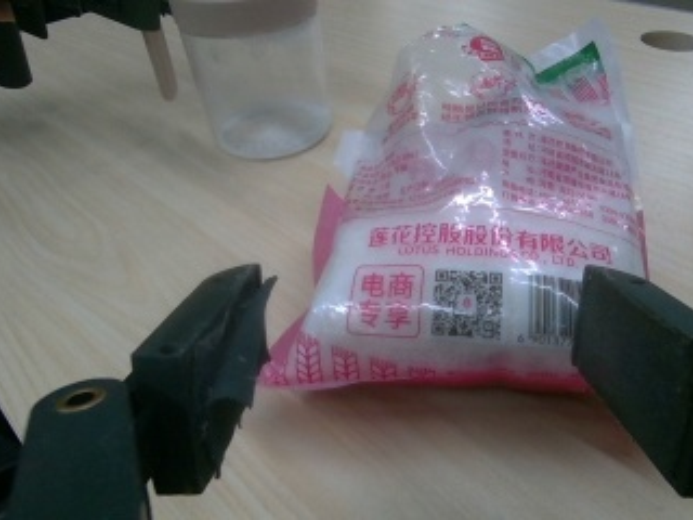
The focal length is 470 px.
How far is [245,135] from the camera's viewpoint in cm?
29.3

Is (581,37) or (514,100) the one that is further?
(581,37)

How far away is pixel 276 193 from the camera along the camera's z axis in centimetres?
27.7

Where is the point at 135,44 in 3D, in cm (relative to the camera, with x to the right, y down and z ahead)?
(-21.2, -21.8, 48.7)

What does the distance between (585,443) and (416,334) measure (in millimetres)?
72

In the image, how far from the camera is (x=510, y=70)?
20.7 cm

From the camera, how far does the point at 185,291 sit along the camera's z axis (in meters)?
0.227

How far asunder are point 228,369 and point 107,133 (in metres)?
0.334

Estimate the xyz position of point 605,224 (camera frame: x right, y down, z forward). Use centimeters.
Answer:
(9.3, -1.3, 16.3)

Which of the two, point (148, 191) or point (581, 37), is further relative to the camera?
point (148, 191)

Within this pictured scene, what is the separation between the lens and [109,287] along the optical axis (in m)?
0.235

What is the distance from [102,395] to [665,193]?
282 millimetres

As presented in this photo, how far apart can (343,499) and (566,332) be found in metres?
0.089

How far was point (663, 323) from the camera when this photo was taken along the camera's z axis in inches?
2.82

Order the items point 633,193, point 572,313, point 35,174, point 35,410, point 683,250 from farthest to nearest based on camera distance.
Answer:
1. point 35,174
2. point 683,250
3. point 633,193
4. point 572,313
5. point 35,410

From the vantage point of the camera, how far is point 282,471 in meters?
0.161

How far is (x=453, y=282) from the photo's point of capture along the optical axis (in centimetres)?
15.0

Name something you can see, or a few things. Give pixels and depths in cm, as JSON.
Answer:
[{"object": "jar", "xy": [258, 74], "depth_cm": 26.3}, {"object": "bag", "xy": [481, 204], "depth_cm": 16.2}]
